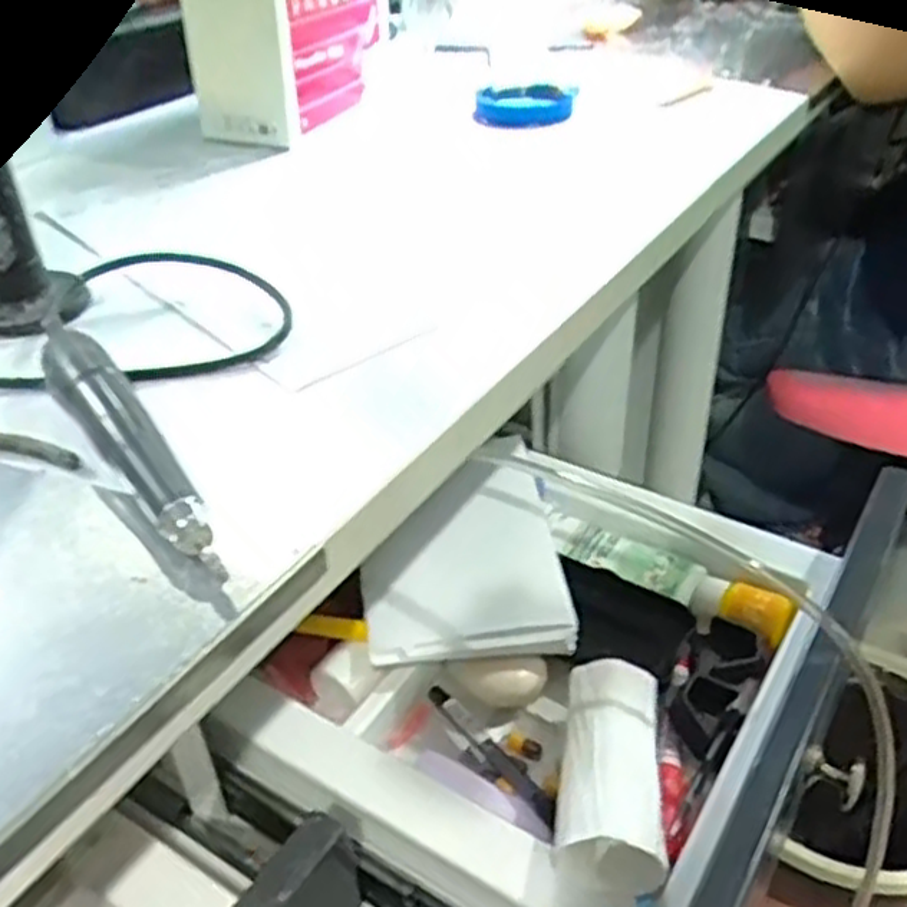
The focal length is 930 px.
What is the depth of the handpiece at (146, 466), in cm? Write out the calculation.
Endpoints: (44, 342), (227, 576)
Physical size ≈ 11.6 cm
Size in pixels = √((227 − 44)² + (576 − 342)²) = 297 px
Depth = focal length × physical size / size in pixels = 930 × 11.6 / 297 = 36.3 cm
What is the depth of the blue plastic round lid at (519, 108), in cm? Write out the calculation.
Endpoints: (475, 105), (573, 105)
Physical size ≈ 7.9 cm
Size in pixels = 573 − 475 = 98 px
Depth = focal length × physical size / size in pixels = 930 × 7.9 / 98 = 75.0 cm
